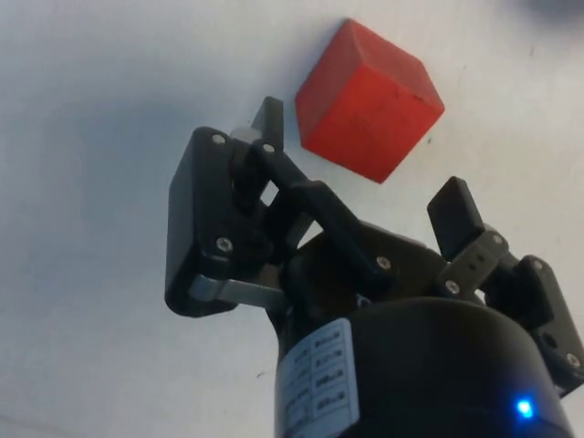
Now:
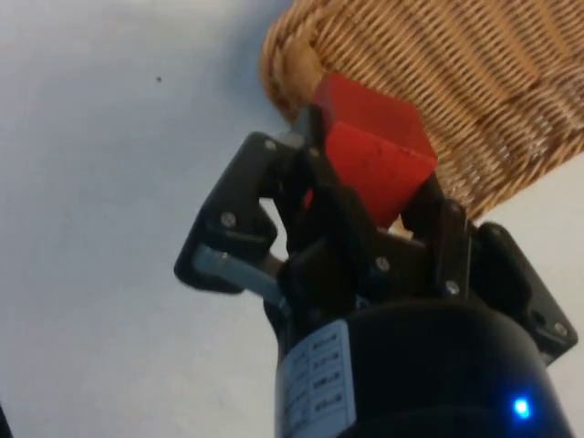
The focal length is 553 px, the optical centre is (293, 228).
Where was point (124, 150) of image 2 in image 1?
out of view
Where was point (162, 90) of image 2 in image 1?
out of view
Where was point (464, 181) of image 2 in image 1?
out of view
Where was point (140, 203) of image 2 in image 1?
out of view
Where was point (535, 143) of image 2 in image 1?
out of view
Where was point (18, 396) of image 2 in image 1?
out of view
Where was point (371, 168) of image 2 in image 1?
moved
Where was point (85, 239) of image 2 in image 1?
[98, 29]
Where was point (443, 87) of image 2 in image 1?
out of view
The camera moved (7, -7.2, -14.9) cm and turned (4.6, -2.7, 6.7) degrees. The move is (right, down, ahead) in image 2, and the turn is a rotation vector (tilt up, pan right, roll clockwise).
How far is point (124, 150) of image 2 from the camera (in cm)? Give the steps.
Match in image 1: out of view, so can't triangulate
Estimated depth ~ 39.0 cm
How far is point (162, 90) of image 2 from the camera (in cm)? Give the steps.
Match in image 1: out of view, so can't triangulate
Estimated depth ~ 36.7 cm
